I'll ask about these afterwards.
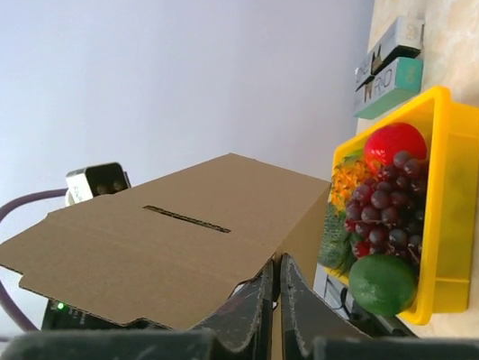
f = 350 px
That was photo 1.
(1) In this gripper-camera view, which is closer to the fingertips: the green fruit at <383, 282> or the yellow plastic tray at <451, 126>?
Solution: The green fruit.
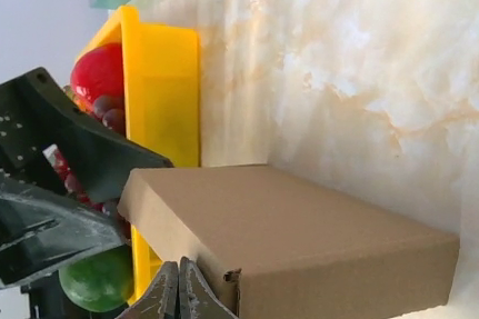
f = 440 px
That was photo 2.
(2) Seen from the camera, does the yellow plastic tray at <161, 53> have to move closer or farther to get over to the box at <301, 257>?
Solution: Closer.
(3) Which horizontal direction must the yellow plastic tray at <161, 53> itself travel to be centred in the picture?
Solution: Right.
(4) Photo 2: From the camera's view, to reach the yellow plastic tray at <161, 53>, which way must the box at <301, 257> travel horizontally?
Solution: Left.
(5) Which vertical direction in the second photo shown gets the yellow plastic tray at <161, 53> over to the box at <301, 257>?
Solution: Down.
